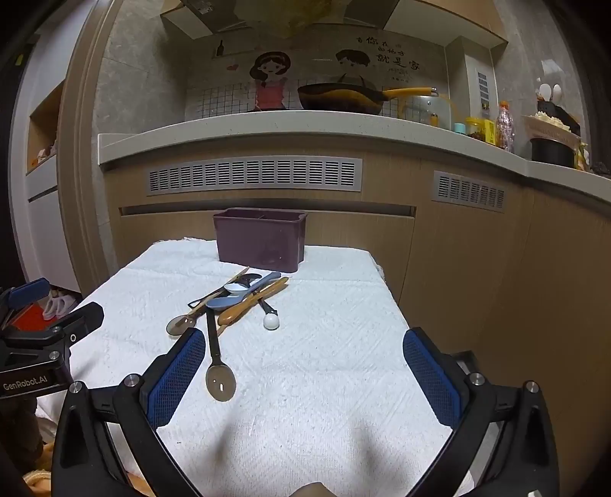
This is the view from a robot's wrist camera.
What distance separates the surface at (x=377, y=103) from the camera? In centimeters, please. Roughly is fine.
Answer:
About 62 centimeters
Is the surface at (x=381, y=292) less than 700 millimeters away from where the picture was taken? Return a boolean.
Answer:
True
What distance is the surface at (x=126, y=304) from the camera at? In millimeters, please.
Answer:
About 323 millimeters
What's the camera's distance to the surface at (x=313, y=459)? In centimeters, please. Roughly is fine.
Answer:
About 14 centimeters
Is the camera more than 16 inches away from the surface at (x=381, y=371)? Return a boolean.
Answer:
False
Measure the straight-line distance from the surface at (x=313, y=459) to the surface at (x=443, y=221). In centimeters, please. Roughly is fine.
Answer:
About 60 centimeters
